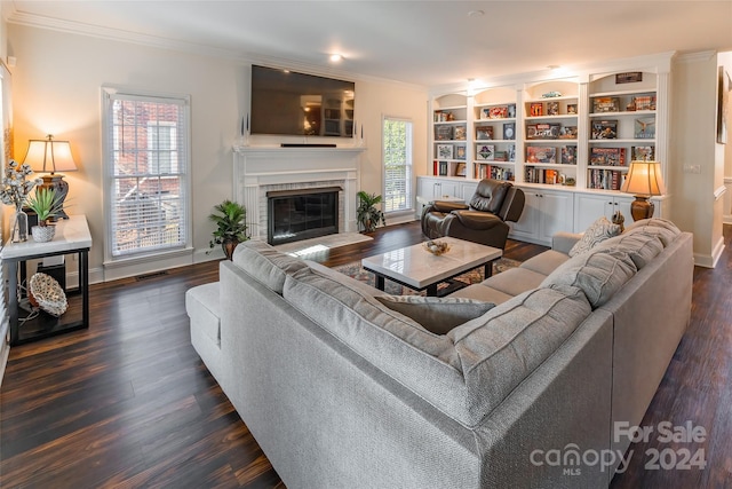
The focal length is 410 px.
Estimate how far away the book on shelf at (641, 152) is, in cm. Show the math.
Edges: (631, 153), (655, 152)
Physical size ≈ 31.6 cm
Size in the image = √((655 − 631)² + (153 − 152)²) = 24 px
Distance from the camera = focal length × physical size ÷ size in the image = 410 × 31.6 ÷ 24 = 539.8 cm
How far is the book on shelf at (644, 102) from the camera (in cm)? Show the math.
Edges: (633, 102), (656, 102)
Physical size ≈ 29.6 cm
Size in the image = 656 − 633 = 23 px
Distance from the camera = focal length × physical size ÷ size in the image = 410 × 29.6 ÷ 23 = 527.7 cm
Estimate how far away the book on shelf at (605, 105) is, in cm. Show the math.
Edges: (592, 105), (619, 103)
Physical size ≈ 37.7 cm
Size in the image = √((619 − 592)² + (105 − 103)²) = 27 px
Distance from the camera = focal length × physical size ÷ size in the image = 410 × 37.7 ÷ 27 = 572.5 cm
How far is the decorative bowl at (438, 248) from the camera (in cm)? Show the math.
Edges: (424, 247), (449, 247)
Physical size ≈ 23.8 cm
Size in the image = 449 − 424 = 25 px
Distance from the camera = focal length × physical size ÷ size in the image = 410 × 23.8 ÷ 25 = 390.3 cm
